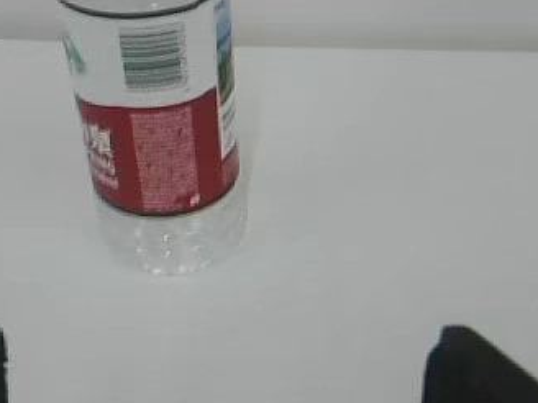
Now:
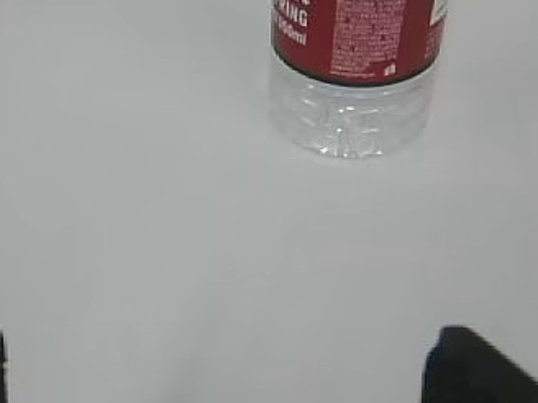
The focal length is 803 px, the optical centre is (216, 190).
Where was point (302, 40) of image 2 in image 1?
[115, 185]
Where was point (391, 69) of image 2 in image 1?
[196, 198]
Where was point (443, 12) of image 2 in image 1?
[232, 144]
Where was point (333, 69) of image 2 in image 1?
[146, 205]
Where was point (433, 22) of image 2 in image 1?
[224, 155]
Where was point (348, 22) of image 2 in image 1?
[149, 168]
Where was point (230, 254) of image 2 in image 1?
[79, 387]
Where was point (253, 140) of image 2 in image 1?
[92, 270]
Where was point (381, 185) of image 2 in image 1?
[208, 296]
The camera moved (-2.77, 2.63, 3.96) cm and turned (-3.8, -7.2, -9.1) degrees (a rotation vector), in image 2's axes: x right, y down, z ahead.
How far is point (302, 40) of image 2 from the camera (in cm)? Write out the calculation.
Same point in image 1: (115, 185)
Lens distortion: small
Without the rotation = (115, 185) rotated by (3.8, 7.2, 9.1) degrees = (222, 124)
Parallax in y = 124 - 40 = 84 px
Pixels from centre = 124 - 190 = -66 px
Depth = (focal length * move down - pixels from centre * move ahead) / parallax = (803 * 2.63 - (-66) * 3.96) / 84 = (2111.89 - (-261.36)) / 84 = 2373.25 / 84 = 28.3 cm
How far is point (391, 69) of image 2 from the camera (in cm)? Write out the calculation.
Same point in image 1: (196, 198)
Lens distortion: small
Without the rotation = (196, 198) rotated by (3.8, 7.2, 9.1) degrees = (300, 150)
Parallax in x = 300 - 391 = -91 px
Pixels from centre = 300 - 216 = 84 px
Depth = (focal length * move right - pixels from centre * move ahead) / parallax = (803 * (-2.77) - 84 * 3.96) / (-91) = (-2224.31 - 332.64) / (-91) = -2556.95 / (-91) = 28.1 cm
